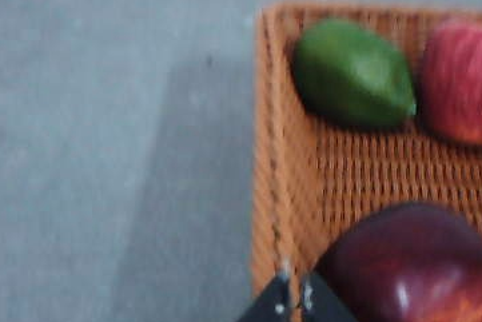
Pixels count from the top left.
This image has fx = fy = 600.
**Hit the red apple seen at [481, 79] from its left side, as seen in the image: would it move toward the picture's middle?**
No.

**From the camera's view, which side of the red apple should I push, right or left, to slide it away from the green fruit seen at [351, 74]?**
Left.

**With col = 1 - int(2 * x / width), which index would the green fruit seen at [351, 74] get, column 0 or column 1?**
Column 0.

